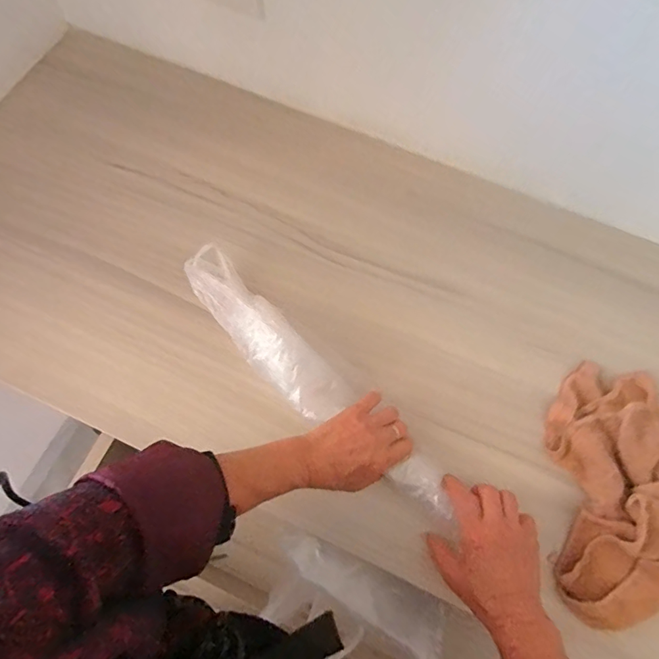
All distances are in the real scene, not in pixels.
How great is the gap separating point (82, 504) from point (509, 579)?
356 millimetres

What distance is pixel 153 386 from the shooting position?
1.817 feet

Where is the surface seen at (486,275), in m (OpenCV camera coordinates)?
(0.210, -0.073, 0.583)

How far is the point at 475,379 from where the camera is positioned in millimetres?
546

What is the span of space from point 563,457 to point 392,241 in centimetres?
33.9

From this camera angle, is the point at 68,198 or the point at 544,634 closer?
the point at 544,634

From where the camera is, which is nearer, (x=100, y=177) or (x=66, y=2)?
(x=100, y=177)

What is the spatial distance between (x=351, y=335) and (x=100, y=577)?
0.371 metres

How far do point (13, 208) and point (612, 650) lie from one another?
911 mm

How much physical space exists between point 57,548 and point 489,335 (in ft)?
1.614

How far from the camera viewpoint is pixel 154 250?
0.587 meters

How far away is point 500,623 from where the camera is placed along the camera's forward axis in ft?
1.229

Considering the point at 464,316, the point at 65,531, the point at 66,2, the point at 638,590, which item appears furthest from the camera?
the point at 66,2

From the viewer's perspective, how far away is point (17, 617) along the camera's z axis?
222 millimetres

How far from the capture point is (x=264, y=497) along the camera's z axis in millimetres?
392

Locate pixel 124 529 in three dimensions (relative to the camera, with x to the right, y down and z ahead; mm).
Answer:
(-141, 138, 300)

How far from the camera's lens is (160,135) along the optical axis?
600 mm

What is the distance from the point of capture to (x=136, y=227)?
0.596 m

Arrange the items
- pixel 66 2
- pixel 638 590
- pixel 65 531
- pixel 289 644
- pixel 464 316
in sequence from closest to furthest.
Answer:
pixel 65 531 < pixel 289 644 < pixel 638 590 < pixel 464 316 < pixel 66 2

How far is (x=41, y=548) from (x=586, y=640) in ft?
1.805

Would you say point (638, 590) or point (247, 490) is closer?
point (247, 490)

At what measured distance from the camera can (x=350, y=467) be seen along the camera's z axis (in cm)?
43.5

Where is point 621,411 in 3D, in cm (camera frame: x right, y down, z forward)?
(34.1, 9.6, 50.8)
